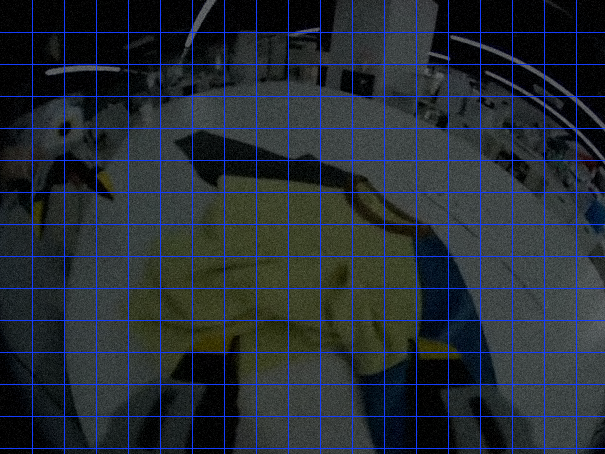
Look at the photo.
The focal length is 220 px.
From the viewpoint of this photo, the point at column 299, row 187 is 0.29 meters away.
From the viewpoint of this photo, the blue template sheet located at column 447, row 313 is 0.16 meters away.
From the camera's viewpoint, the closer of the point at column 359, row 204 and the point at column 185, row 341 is the point at column 185, row 341.
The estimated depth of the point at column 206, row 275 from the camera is 0.15 meters.
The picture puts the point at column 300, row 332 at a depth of 0.15 meters.
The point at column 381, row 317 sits 0.15 meters from the camera.
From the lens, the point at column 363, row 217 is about 0.25 meters away.
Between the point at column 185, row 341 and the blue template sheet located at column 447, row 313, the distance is 0.23 meters.
